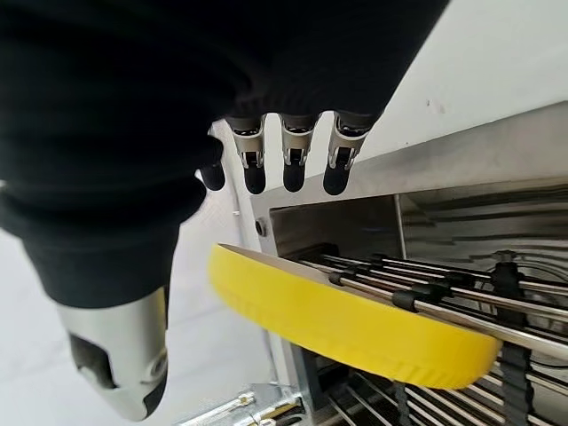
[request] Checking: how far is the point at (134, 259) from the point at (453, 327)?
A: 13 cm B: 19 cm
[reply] A
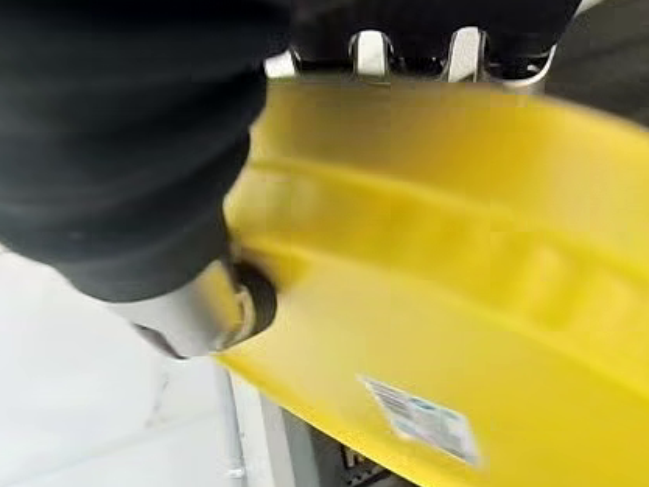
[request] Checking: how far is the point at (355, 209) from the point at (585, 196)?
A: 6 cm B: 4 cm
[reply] B
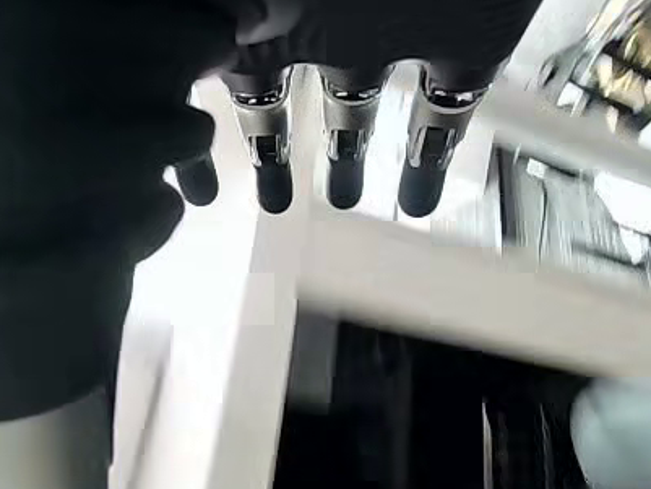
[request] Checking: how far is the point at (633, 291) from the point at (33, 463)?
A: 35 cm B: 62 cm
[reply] B
